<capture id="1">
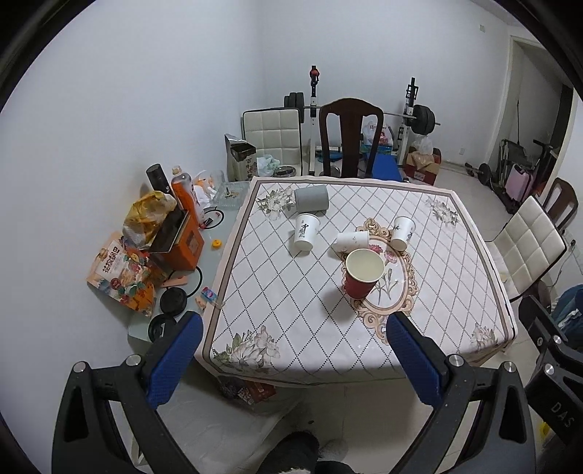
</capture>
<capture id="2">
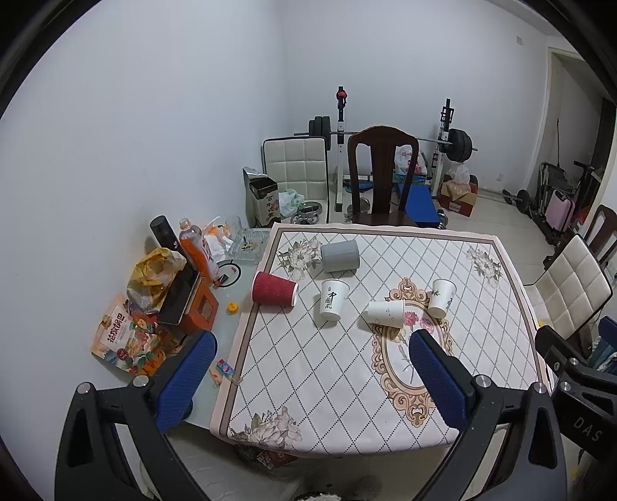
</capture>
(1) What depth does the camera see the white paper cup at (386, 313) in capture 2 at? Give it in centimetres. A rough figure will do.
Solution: 53 centimeters.
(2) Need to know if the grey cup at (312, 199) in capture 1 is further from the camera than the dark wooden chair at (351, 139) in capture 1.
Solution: No.
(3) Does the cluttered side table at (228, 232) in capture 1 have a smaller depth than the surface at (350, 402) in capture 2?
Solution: No.
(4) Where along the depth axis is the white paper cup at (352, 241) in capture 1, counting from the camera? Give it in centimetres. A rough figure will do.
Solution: 59 centimeters.
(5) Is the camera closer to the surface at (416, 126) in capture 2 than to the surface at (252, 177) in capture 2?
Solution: No.
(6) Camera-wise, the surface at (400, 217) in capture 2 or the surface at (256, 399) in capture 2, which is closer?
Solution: The surface at (256, 399) in capture 2.
